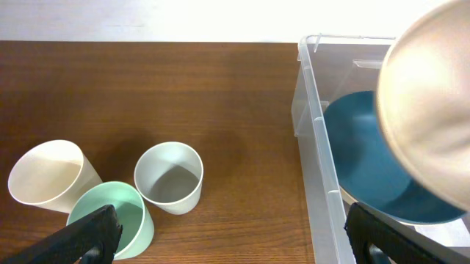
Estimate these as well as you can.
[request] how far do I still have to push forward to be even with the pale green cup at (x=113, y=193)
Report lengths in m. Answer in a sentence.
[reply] Looking down the gripper's axis, the fingertips are behind the pale green cup at (x=113, y=193) by 0.144 m.
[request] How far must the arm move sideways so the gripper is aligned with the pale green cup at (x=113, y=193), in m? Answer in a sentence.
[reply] The lateral move that lines the hand up with the pale green cup at (x=113, y=193) is 0.141 m to the left.
